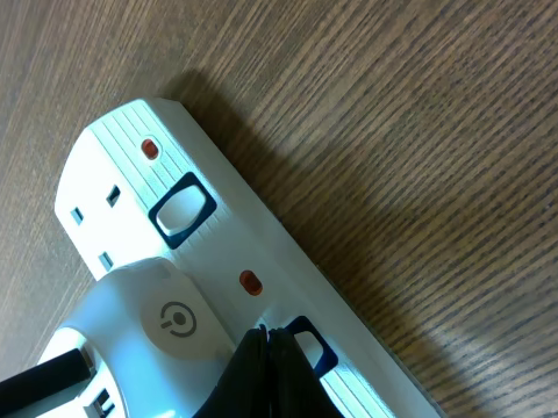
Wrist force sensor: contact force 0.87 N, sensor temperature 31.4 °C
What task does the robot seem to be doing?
It seems to be handling a charger at a power strip, perhaps plugging something in or pressing a switch.
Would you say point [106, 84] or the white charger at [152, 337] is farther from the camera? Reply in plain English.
Of the two, point [106, 84] and the white charger at [152, 337], the farther is point [106, 84].
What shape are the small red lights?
Small rounded ovals
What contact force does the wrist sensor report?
The wrist sensor reports a contact force of 0.87 N.
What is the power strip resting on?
The power strip is resting on a brown surface with a wood grain pattern.
